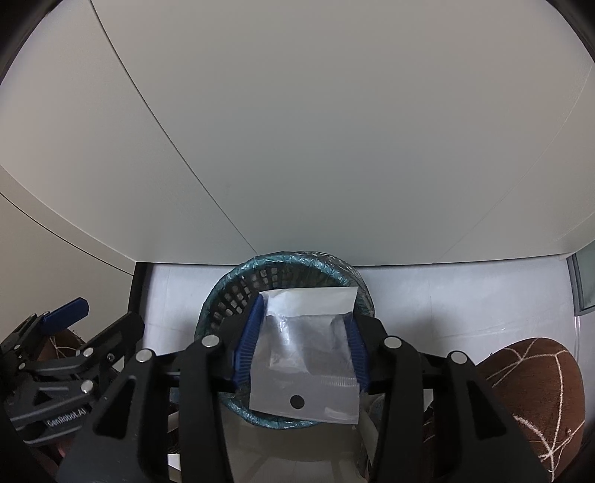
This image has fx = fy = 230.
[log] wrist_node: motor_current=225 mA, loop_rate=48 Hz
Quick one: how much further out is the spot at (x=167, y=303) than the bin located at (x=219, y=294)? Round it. about 27cm
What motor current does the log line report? 225 mA
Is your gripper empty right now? No, it is holding a plastic pouch.
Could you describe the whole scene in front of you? My black gripper with blue finger pads is holding a whitish plastic pouch with a round hole near one edge. Below it is a round basket-like bin with a liner, standing on a pale floor beside large light grey panels. Brown fabric with pale lines shows at the lower right, and part of another black gripper-like mechanism is at the left.
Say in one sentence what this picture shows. A black gripper with blue pads holds a pale plastic pouch over a round, lined bin on a light floor.
